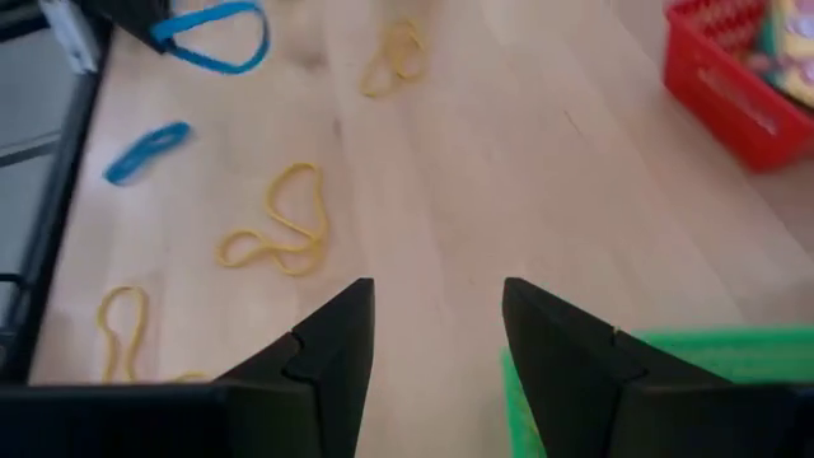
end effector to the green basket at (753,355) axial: 4.6 centimetres
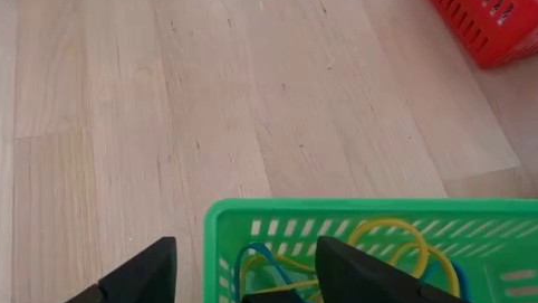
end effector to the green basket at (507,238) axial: 4.1 centimetres
